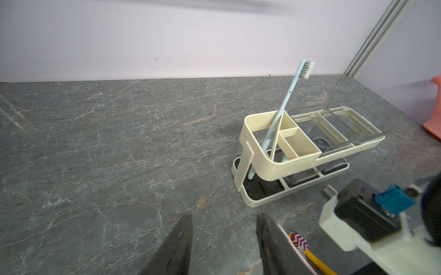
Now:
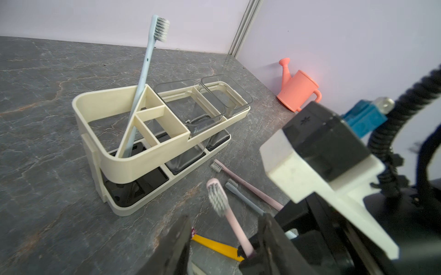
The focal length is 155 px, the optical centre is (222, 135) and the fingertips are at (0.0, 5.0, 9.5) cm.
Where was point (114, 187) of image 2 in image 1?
[245, 183]
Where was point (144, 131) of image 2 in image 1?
[284, 145]
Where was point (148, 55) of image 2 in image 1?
[290, 89]
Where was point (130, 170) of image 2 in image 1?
[274, 172]
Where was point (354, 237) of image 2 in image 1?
out of view
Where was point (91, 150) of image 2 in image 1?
[252, 152]
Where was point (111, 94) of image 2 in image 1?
[261, 116]
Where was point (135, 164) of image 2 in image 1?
[279, 168]
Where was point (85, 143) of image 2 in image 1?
[247, 147]
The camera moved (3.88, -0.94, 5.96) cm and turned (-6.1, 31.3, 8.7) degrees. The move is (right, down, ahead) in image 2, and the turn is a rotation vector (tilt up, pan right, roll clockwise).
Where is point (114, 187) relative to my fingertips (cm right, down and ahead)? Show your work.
Same point in image 1: (245, 183)
Lens distortion: small
Without the rotation = (245, 183) rotated by (6.1, -31.3, -8.7) degrees = (164, 170)
Shift in x = 164 - 114 = 50 px
Pixels from centre = 164 - 222 = -58 px
Depth = (focal length * move right - pixels from centre * move ahead) / shift = (155 * 3.88 - (-58) * 5.96) / 50 = (601.4 - (-345.68)) / 50 = 947.08 / 50 = 18.9 cm
Right of the camera: about -13.3 cm
Down from the camera: about 6.0 cm
Offset = (right, down, depth) - fingertips = (-13.3, 6.0, 18.9) - (0.0, 5.0, 9.5) = (-13.3, 1.0, 9.4) cm
Is that point where the fingertips would close? no
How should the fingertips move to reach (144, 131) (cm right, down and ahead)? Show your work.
Same point in image 1: (284, 145)
Lens distortion: small
Without the rotation = (284, 145) rotated by (6.1, -31.3, -8.7) degrees = (196, 125)
Shift in x = 196 - 144 = 52 px
Pixels from centre = 196 - 222 = -26 px
Depth = (focal length * move right - pixels from centre * move ahead) / shift = (155 * 3.88 - (-26) * 5.96) / 52 = (601.4 - (-154.96)) / 52 = 756.36 / 52 = 14.5 cm
Right of the camera = (x - centre x) * depth / focal length = (144 - 222) * 14.5 / 155 = -7.3 cm
Down from the camera = (y - centre y) * depth / focal length = (131 - 135) * 14.5 / 155 = -0.4 cm
Offset = (right, down, depth) - fingertips = (-7.3, -0.4, 14.5) - (0.0, 5.0, 9.5) = (-7.3, -5.4, 5.0) cm
Is that point where the fingertips would close? no
